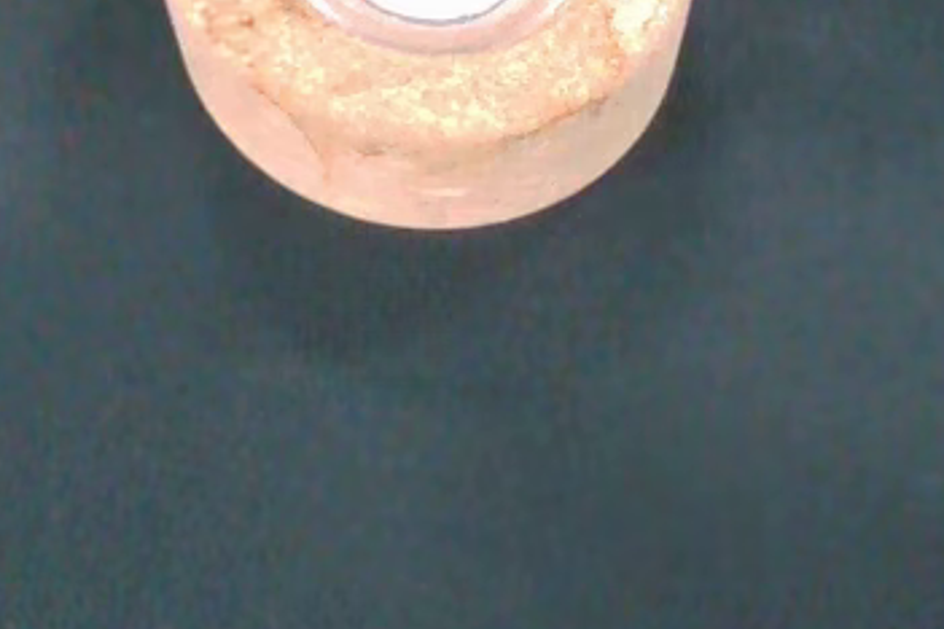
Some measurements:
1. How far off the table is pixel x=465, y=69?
Its height is 2.9 centimeters.
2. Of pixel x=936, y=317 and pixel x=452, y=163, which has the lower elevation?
Pixel x=936, y=317 is lower.
